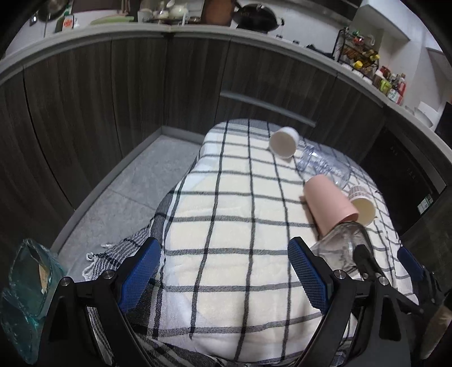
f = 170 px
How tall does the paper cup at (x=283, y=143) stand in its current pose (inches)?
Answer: 2.6
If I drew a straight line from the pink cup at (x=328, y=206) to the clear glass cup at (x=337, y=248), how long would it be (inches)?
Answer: 3.6
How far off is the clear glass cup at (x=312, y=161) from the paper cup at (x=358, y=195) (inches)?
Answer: 5.7
